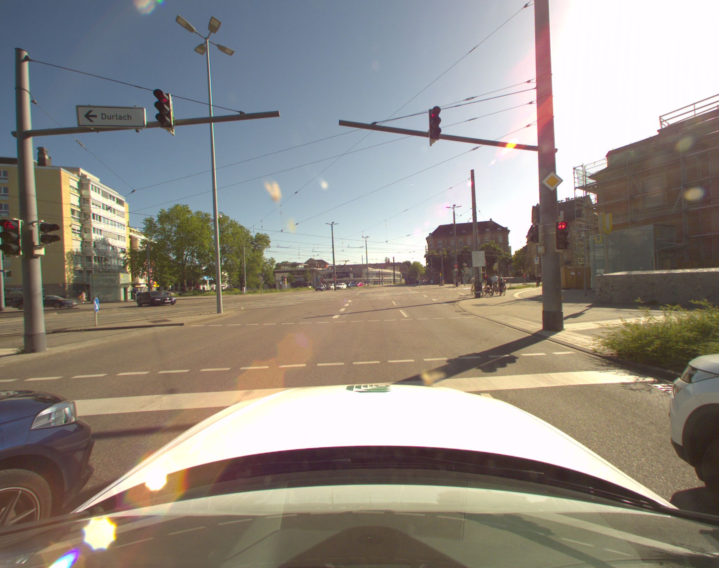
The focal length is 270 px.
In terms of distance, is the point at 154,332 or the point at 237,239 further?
the point at 237,239

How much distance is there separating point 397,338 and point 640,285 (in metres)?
12.0

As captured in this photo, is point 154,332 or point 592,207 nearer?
point 154,332

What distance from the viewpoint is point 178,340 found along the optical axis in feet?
24.9

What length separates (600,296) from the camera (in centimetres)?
1306

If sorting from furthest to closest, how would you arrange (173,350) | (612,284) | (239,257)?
(239,257) > (612,284) > (173,350)

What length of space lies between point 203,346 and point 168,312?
44.7ft

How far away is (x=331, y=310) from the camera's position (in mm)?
15403

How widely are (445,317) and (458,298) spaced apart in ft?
35.8

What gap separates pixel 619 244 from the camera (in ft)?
60.3

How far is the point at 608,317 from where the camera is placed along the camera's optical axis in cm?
909

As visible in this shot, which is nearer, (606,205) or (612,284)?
(612,284)

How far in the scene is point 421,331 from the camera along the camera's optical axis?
27.2 ft

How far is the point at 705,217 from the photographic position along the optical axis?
20.7 m

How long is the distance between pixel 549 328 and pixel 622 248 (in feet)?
53.3

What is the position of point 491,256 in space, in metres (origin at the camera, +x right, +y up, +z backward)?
(37.21, 7.47, -78.69)

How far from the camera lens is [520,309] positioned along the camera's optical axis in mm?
12688

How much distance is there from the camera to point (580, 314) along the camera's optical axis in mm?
10032

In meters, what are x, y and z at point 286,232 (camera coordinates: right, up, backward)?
(-5.93, 3.76, -20.52)

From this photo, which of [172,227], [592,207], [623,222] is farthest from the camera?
[172,227]

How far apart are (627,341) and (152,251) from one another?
69570 mm

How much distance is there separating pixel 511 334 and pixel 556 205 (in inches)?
158

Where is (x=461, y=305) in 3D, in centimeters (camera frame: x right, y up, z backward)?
(600, -141, -1672)
